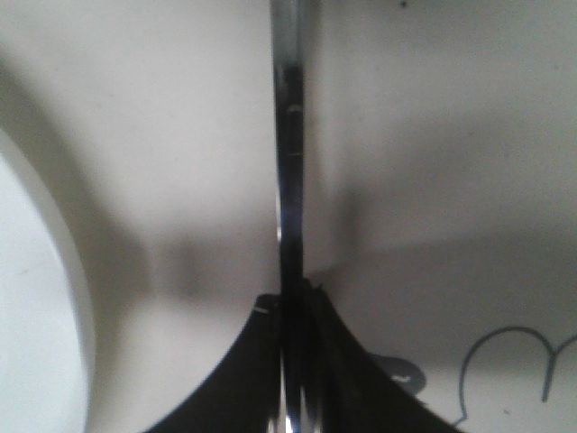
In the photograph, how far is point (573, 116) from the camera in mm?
113

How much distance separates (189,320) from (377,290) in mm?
57

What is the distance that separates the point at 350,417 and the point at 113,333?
3.76 inches

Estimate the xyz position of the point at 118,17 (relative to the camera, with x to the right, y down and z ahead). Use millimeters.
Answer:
(-43, -49, 116)

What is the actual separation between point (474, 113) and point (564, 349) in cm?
7.3

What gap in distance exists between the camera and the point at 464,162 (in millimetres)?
118

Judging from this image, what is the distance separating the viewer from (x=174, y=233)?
0.129 m

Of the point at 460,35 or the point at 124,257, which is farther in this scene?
the point at 124,257

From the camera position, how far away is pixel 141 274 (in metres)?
0.132

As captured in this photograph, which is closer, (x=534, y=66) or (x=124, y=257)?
(x=534, y=66)

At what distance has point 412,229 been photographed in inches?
4.83

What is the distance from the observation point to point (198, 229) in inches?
5.04

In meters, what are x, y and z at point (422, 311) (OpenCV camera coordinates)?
(0.039, 0.030, 0.128)

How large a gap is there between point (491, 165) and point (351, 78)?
0.043m

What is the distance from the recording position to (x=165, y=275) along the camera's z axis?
0.433 feet

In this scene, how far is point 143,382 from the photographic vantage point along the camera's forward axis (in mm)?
141

